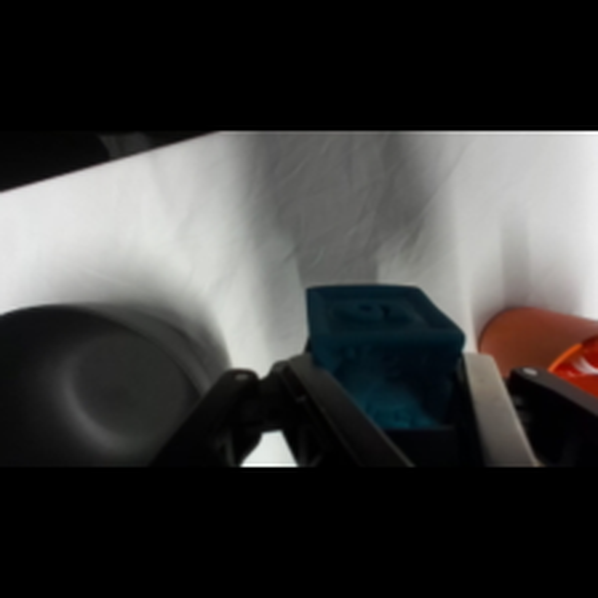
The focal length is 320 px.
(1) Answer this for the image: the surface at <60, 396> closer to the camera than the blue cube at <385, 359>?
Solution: No
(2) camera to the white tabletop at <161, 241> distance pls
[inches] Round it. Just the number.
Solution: 9
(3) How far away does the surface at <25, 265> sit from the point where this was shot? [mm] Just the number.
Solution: 242
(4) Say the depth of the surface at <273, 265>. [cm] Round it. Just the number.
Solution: 24
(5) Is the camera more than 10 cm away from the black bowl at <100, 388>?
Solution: Yes
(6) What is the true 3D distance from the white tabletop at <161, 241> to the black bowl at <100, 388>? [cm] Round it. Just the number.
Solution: 13
